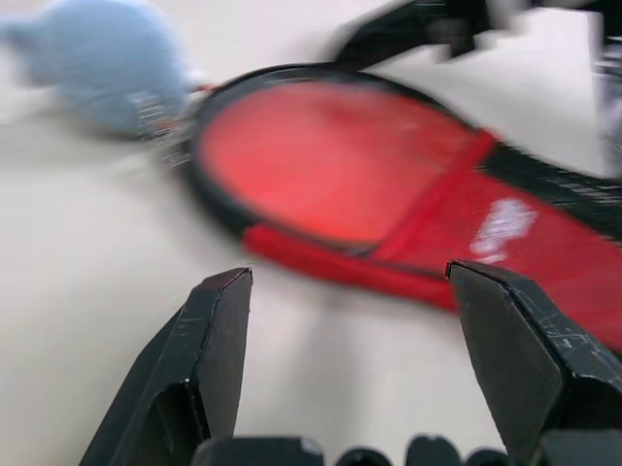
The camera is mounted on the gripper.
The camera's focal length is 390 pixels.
foreground pick, the surface at 228,186 vs the surface at 507,310 = the surface at 507,310
the white logo at 501,224 minus the surface at 540,336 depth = 11.0 cm
the surface at 401,316 observed depth = 15.6 cm
viewer distance to the surface at 162,356 = 6.4 cm
the white logo at 501,224–the surface at 401,316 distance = 6.6 cm
estimated 3D distance, the surface at 507,310 to the surface at 540,336 = 0.9 cm
depth to the surface at 461,128 = 22.6 cm
